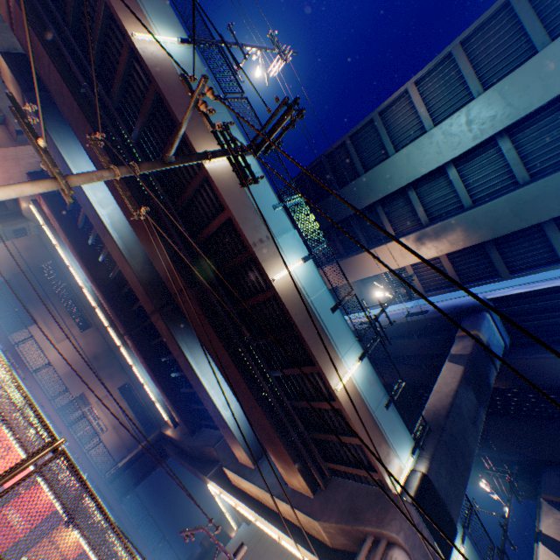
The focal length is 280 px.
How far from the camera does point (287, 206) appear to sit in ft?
39.4

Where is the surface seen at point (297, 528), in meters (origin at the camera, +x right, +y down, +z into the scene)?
(0.88, 12.11, 13.67)

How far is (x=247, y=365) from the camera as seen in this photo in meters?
12.9

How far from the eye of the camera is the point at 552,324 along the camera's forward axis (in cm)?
1936

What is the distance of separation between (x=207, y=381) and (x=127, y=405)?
32848 millimetres

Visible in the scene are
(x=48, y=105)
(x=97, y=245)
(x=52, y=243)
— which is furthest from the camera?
(x=52, y=243)

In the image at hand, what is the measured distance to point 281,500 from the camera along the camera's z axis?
45.8 ft

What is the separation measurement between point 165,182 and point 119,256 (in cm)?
678

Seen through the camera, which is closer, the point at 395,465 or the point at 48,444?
the point at 48,444

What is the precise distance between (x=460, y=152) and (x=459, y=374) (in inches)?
506

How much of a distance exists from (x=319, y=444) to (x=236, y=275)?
945cm

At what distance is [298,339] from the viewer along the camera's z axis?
463 inches

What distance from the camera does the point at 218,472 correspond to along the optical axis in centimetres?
2125

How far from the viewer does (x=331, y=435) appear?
12.4m

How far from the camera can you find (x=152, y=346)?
2597cm

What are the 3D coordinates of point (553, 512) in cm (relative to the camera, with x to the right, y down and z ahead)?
(1917, 1628, 1962)

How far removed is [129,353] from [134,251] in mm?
17522

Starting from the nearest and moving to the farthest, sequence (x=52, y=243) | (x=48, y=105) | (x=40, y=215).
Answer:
(x=48, y=105)
(x=40, y=215)
(x=52, y=243)

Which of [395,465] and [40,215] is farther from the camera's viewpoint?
[40,215]

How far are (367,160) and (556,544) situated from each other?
1136 inches

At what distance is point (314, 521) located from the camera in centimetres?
1209

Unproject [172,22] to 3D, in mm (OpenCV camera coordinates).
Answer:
(-4298, -10332, 11227)

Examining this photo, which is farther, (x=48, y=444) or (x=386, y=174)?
(x=386, y=174)
